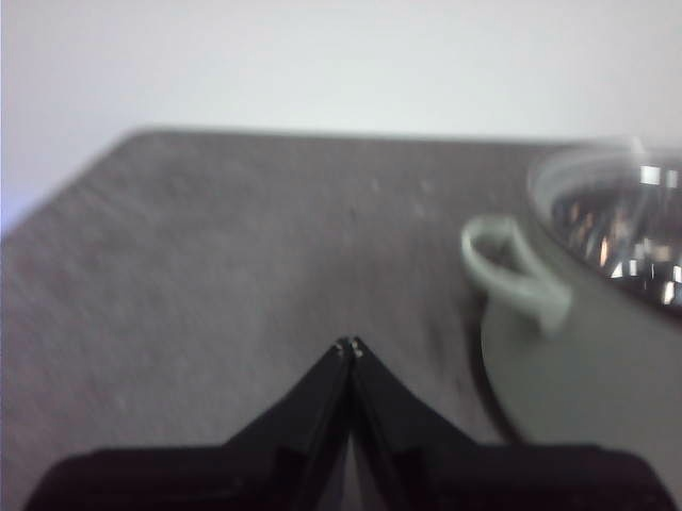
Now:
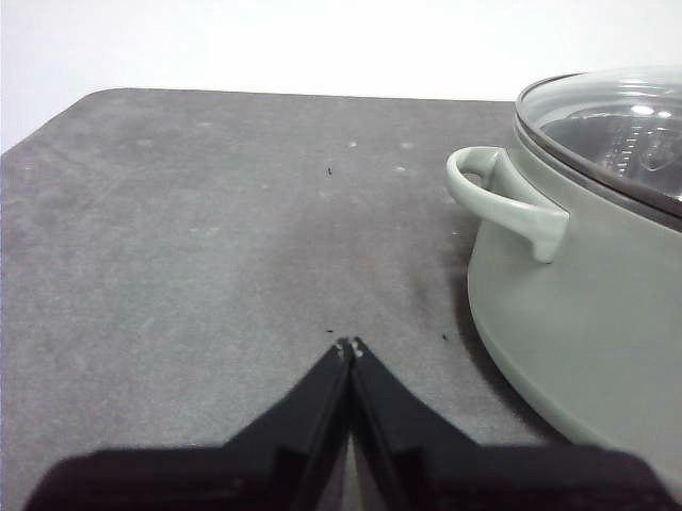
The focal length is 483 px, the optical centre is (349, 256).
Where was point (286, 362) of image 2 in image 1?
hidden
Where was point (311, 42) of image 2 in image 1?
[338, 85]
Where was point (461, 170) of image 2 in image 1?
[475, 245]
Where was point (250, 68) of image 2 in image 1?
[280, 109]
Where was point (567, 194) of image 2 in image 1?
[568, 274]
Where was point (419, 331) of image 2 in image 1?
[434, 381]
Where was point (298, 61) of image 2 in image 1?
[325, 103]
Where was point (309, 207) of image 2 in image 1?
[332, 251]
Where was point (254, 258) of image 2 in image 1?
[280, 303]
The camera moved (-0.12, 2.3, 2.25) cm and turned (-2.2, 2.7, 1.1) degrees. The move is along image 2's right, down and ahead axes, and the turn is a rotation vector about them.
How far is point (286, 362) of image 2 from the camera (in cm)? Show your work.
Match in image 1: hidden, so can't triangulate
Estimated depth ≈ 28.5 cm
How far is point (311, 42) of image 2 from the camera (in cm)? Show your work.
Match in image 1: (338, 85)
Lens distortion: small
With the camera's turn undone = (338, 85) rotated by (2.2, -2.7, -1.1) degrees = (311, 64)
Parallax in y = 64 − 42 = 22 px
Pixels from centre = 64 − 256 = -192 px
Depth = (focal length × move down − pixels from centre × move ahead) ÷ parallax = (483 × 2.3 − (-192) × 2.25) ÷ 22 = (1110.9 − (-432)) ÷ 22 = 1542.9 ÷ 22 = 70.1 cm
